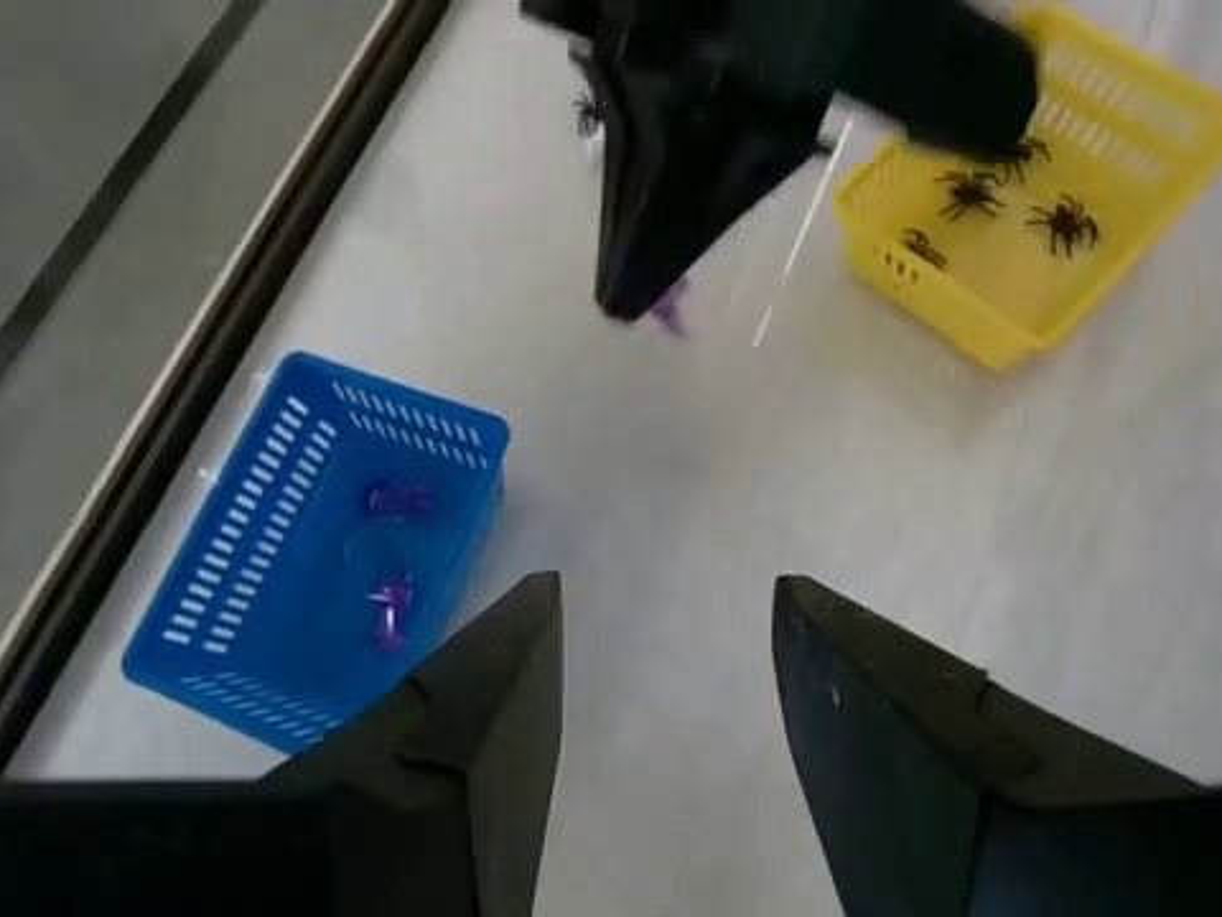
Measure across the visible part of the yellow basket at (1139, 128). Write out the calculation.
Actual span ≈ 15.1 cm
Opposite edges: (909, 309), (1145, 55)
Span in pixels = √((1145 - 909)² + (309 - 55)²) = 347 px
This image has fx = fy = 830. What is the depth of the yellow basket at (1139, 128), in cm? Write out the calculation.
Distance = focal length · actual span / span in pixels = 830 · 15.1 / 347 = 36.1 cm
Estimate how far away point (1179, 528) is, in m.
0.348
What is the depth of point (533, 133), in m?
0.459
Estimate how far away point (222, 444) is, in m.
0.421
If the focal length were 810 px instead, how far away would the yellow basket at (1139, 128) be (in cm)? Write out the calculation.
Distance = focal length · actual span / span in pixels = 810 · 15.1 / 347 = 35.2 cm
